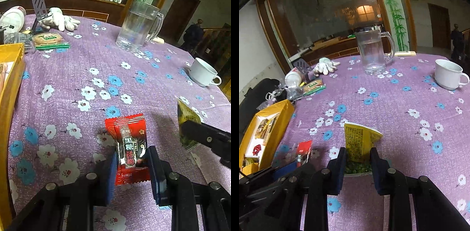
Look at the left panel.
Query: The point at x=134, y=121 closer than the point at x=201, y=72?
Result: yes
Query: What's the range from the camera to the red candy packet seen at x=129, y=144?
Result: Around 11.3 centimeters.
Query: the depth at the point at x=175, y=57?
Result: It's roughly 43.7 centimeters from the lens.
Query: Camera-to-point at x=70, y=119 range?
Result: Roughly 15.8 centimeters from the viewpoint.
